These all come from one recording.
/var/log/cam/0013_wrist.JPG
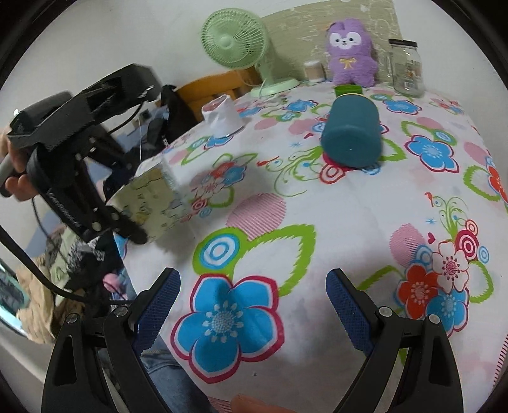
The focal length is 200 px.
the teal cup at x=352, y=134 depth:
0.15 m
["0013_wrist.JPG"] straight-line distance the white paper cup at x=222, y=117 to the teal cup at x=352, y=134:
0.25 m
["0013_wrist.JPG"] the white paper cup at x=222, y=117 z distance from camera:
0.33 m
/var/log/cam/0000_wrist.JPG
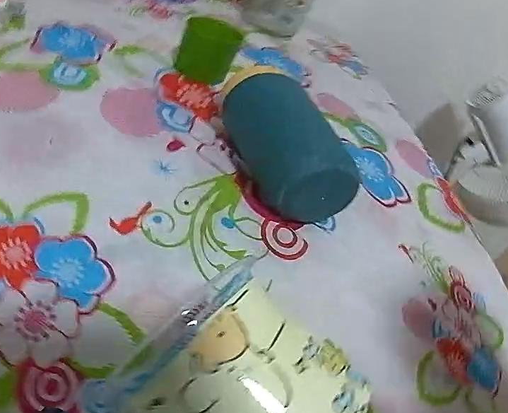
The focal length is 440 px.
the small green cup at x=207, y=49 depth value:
0.35 m
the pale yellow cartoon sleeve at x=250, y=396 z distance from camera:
0.11 m
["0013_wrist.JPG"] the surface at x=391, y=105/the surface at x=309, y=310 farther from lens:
The surface at x=391, y=105
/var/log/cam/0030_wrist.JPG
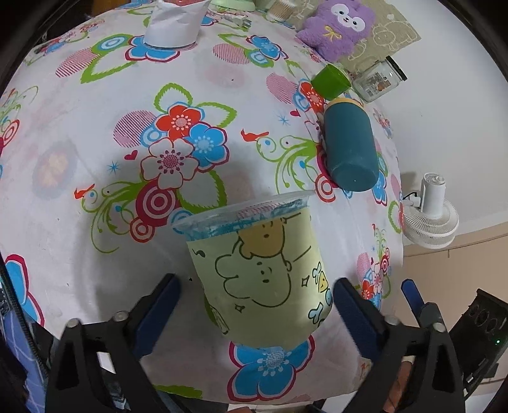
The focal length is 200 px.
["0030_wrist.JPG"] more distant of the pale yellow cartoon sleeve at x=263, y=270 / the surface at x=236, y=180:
The surface at x=236, y=180
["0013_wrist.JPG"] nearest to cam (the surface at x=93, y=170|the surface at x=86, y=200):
The surface at x=86, y=200
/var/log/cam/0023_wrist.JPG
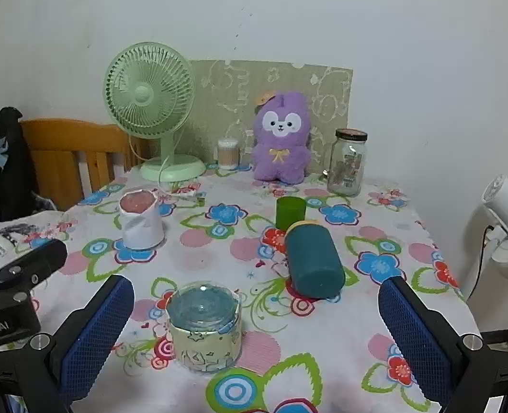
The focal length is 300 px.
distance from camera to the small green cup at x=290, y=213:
0.48 m
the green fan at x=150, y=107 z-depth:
0.57 m
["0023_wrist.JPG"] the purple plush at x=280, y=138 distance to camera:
0.66 m
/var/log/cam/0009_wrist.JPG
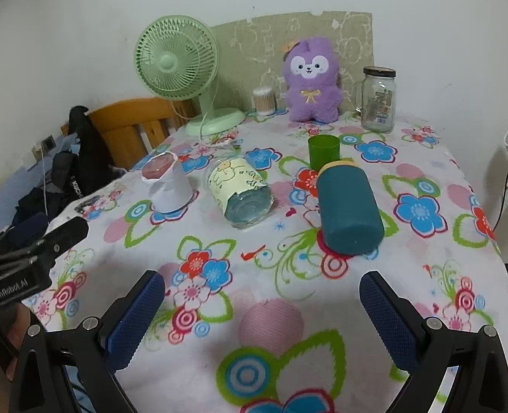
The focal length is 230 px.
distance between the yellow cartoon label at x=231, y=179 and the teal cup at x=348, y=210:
0.13 m
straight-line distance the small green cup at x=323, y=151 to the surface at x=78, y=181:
0.98 m
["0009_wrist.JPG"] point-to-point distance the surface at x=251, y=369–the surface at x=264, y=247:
0.14 m
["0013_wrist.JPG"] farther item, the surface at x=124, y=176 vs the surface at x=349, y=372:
The surface at x=124, y=176
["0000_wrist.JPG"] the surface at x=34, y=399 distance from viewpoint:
0.14 m
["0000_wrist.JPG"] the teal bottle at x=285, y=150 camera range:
0.25 m
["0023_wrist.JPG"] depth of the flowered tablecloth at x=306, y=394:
0.23 m
